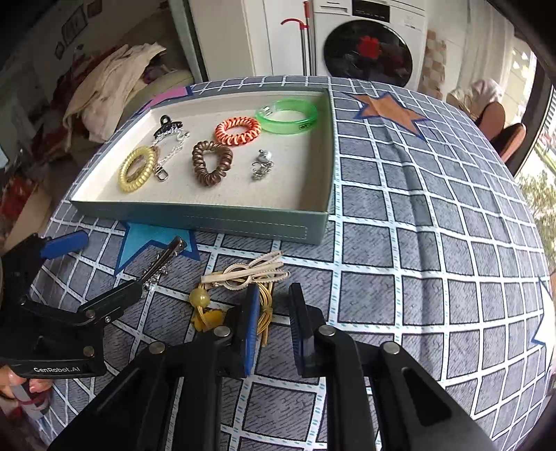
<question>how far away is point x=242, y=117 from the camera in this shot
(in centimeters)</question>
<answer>23.0 cm</answer>
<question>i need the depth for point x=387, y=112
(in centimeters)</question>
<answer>24.6 cm</answer>
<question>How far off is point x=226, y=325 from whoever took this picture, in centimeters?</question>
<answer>8.3 cm</answer>
